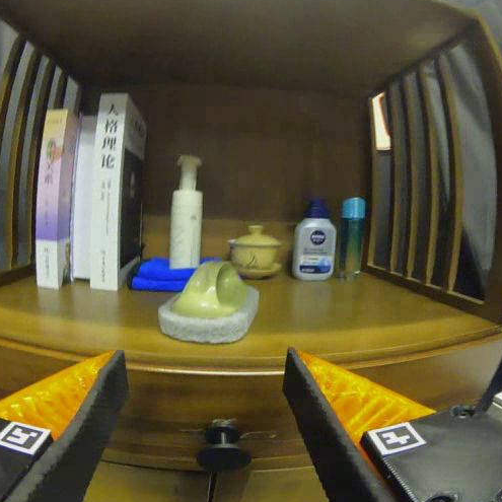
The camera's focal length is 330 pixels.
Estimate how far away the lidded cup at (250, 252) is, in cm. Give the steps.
Actual size: about 7.4 cm
Opposite edges: (228, 252), (280, 252)
Size in the image = 280 - 228 = 52 px
Depth = focal length * actual size / size in the image = 330 * 7.4 / 52 = 47.0 cm
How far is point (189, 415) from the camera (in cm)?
20.1
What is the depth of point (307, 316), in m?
0.304
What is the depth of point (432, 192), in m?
0.353
